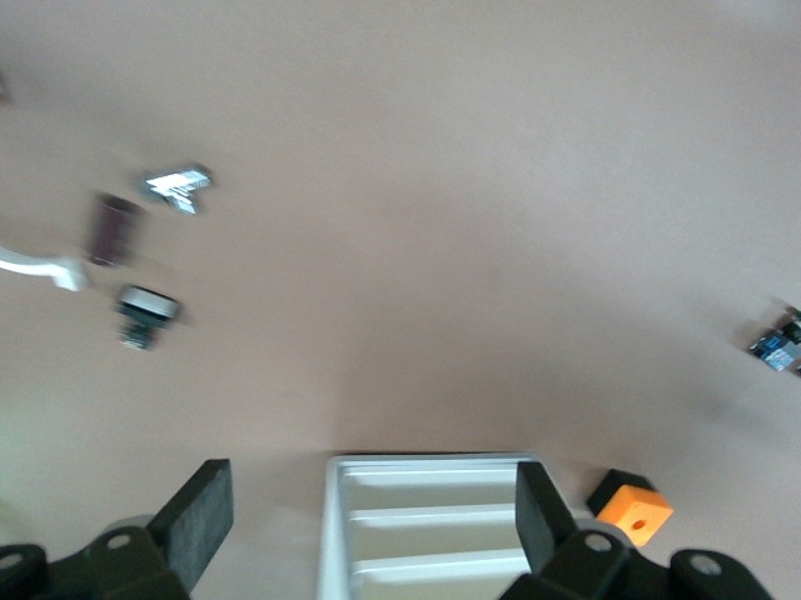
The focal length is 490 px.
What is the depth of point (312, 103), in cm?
43.7
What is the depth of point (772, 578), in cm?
92.0
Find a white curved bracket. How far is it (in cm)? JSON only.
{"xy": [31, 265], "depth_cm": 44.9}
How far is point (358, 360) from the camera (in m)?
0.567
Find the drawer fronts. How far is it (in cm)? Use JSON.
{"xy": [432, 525], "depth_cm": 56.7}
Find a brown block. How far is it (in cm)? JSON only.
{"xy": [113, 229], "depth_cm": 44.1}
